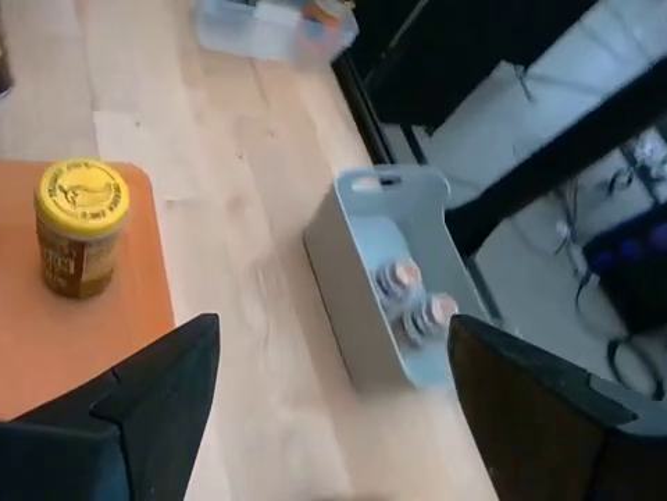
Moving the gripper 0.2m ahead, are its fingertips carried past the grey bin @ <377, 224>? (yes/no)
No
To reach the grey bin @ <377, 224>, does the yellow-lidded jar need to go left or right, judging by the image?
Right
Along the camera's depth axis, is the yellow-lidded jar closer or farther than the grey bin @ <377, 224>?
Closer
